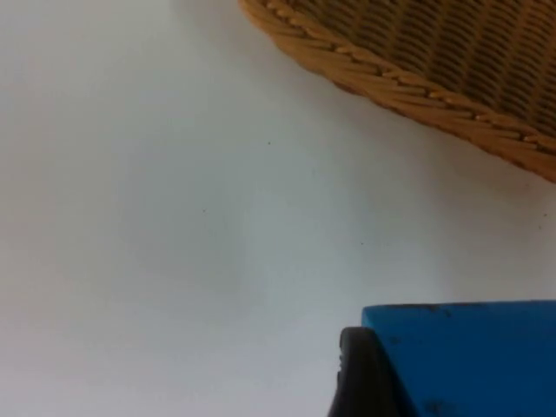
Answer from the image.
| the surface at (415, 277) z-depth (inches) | 12.0 |
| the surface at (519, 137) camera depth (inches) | 10.1 |
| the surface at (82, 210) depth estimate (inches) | 10.7 |
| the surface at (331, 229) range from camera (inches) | 11.8 |
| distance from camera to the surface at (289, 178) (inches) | 11.7 |
